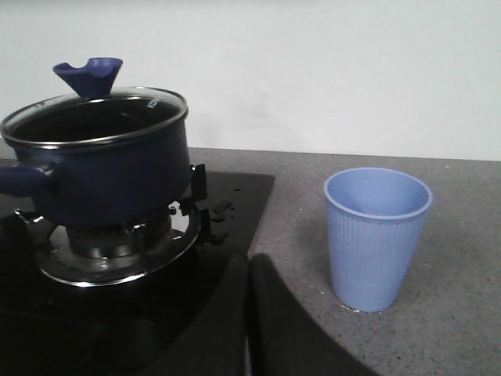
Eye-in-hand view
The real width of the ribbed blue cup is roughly 2.7 inches.
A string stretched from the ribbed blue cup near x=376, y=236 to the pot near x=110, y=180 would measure 8.6 inches.
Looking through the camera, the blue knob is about 13.4 inches away.
